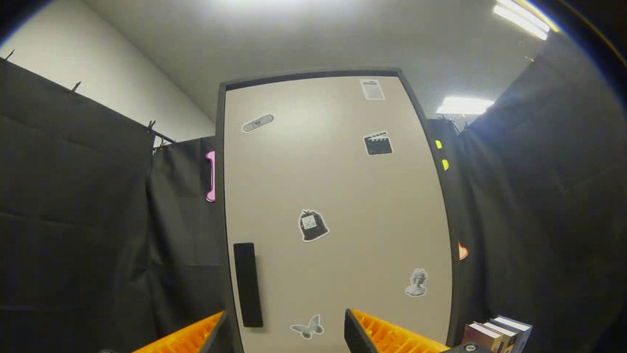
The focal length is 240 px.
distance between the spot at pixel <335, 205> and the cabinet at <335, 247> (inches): 2.7
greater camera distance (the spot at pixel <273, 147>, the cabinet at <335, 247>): spot at pixel <273, 147>
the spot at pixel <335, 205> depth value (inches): 13.5
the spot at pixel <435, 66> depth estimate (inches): 82.9
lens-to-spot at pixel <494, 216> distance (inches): 32.4
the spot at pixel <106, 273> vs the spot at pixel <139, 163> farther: spot at pixel <139, 163>
